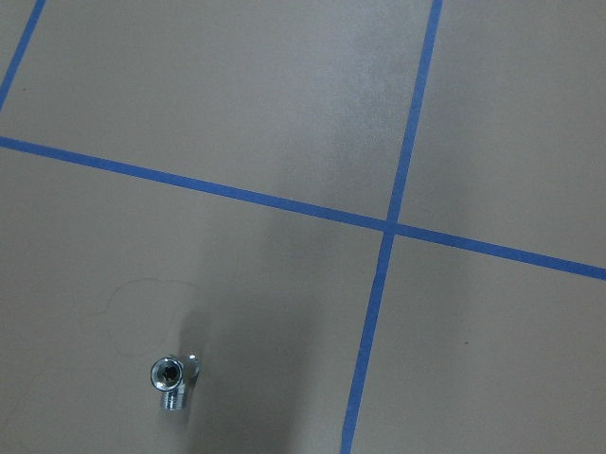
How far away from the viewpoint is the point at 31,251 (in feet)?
1.320

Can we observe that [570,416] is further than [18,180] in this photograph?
No

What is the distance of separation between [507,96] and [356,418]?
12.76 inches

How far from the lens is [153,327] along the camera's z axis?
1.260ft

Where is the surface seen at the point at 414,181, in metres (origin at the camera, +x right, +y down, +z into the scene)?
(0.102, -0.041, 0.402)

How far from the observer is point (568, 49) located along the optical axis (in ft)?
1.383

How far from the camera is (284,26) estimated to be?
0.439 metres

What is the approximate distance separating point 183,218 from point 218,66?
0.156 m

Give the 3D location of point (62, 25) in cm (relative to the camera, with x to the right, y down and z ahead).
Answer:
(-24.9, -20.7, 44.9)

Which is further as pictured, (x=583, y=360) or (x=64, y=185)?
(x=64, y=185)

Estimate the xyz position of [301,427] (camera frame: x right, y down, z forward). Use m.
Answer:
(-0.001, 0.169, 0.363)

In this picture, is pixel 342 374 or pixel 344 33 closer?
pixel 342 374

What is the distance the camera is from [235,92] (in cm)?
42.6

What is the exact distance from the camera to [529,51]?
42.3 centimetres

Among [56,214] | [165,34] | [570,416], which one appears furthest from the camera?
[165,34]

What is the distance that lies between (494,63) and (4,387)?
53.8cm

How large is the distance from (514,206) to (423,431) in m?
0.211

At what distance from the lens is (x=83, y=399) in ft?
1.228

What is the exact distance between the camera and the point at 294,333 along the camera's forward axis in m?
0.379

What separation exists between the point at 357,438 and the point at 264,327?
0.119 metres

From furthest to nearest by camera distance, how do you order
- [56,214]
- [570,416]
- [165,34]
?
[165,34], [56,214], [570,416]

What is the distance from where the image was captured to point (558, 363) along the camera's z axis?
0.365 m

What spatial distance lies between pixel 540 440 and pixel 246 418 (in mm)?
241
